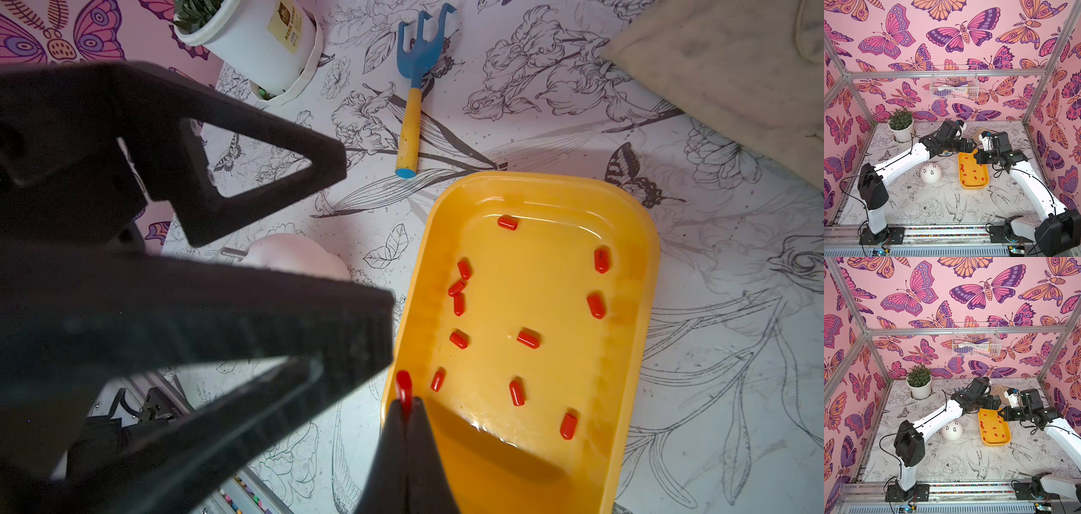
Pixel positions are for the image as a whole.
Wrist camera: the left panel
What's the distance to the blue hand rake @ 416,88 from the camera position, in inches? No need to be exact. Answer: around 14 in
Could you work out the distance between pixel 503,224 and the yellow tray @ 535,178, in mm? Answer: around 68 mm
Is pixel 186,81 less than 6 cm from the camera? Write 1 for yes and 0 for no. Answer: 0
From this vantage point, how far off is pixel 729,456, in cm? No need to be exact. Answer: around 20 cm
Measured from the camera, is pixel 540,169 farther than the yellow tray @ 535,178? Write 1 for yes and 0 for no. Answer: 1
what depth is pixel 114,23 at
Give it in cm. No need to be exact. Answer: around 54 cm
